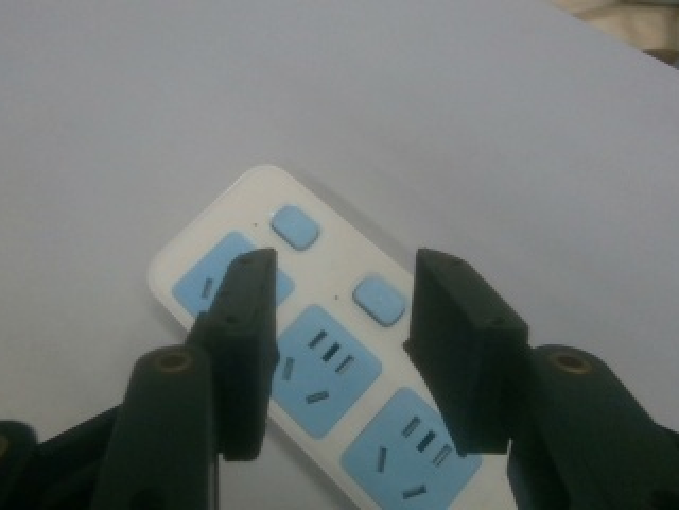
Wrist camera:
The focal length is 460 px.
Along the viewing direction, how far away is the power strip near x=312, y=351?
It's 0.161 m away.

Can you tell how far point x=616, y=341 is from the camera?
0.200 m, roughly.

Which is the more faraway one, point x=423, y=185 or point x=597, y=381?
Point x=423, y=185, I'd say.

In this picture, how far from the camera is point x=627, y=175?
Looks like 0.229 m.

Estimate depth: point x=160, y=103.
Depth: 0.232 m.

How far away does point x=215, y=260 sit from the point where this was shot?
Around 0.171 m.

